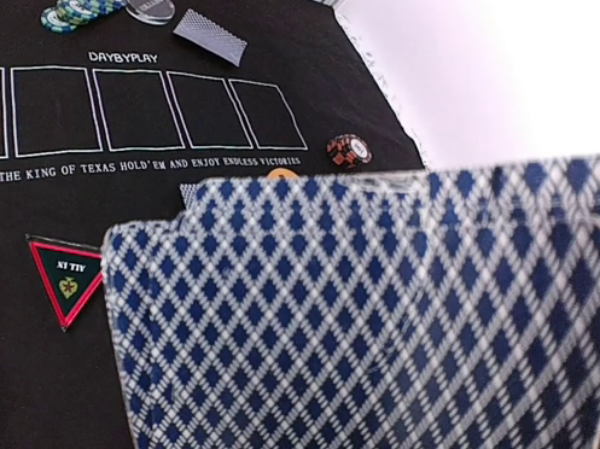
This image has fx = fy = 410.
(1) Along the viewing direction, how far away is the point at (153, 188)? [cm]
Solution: 31.1cm
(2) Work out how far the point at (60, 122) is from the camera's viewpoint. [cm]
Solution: 28.2cm
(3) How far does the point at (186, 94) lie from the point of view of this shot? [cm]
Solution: 38.2cm
